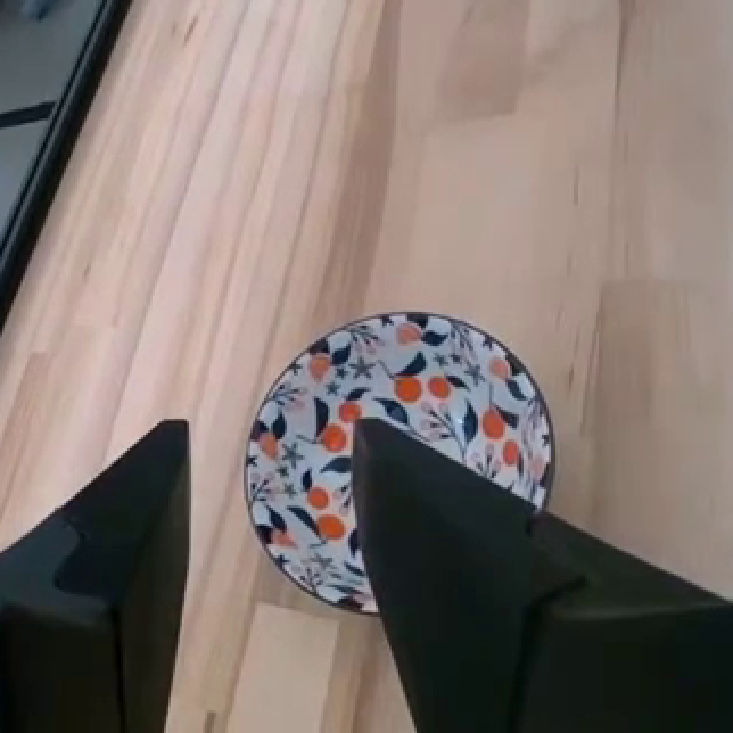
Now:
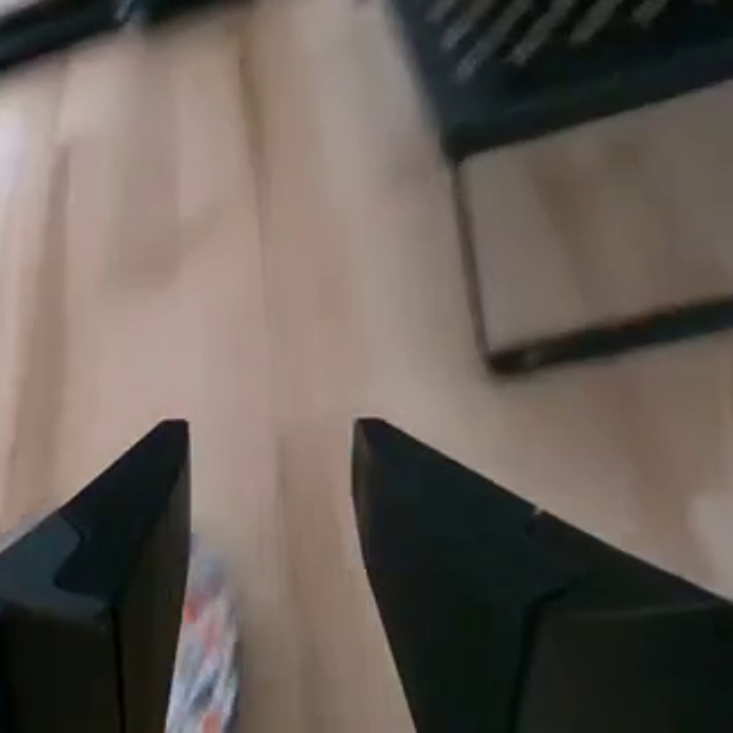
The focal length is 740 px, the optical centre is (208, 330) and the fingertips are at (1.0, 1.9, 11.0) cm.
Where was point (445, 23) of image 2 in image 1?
out of view
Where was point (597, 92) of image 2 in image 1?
out of view
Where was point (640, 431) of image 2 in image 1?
out of view
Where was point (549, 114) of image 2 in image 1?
out of view
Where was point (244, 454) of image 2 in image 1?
[565, 293]
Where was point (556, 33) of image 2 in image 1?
out of view
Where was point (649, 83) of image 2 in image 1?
out of view
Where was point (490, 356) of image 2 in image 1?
out of view
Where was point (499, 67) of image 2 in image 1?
out of view
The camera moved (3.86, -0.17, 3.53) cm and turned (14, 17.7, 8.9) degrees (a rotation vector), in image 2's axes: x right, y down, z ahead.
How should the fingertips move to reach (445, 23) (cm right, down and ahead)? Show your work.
In image 1: out of view, so can't triangulate
Estimated depth ≈ 22.4 cm
Right of the camera = (x − centre x) × depth / focal length = (445 − 208) × 22.4 / 740 = 7.2 cm
Down from the camera = (y − centre y) × depth / focal length = (23 − 330) × 22.4 / 740 = -9.3 cm
Offset = (right, down, depth) − fingertips = (7.2, -9.3, 22.4) − (1.0, 1.9, 11.0) = (6.2, -11.2, 11.4) cm
Between the fingers? no
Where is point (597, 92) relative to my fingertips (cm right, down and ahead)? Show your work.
In image 1: out of view, so can't triangulate
Estimated depth ≈ 18.9 cm
Right of the camera = (x − centre x) × depth / focal length = (597 − 208) × 18.9 / 740 = 9.9 cm
Down from the camera = (y − centre y) × depth / focal length = (92 − 330) × 18.9 / 740 = -6.1 cm
Offset = (right, down, depth) − fingertips = (9.9, -6.1, 18.9) − (1.0, 1.9, 11.0) = (8.9, -8.0, 7.9) cm
Between the fingers? no
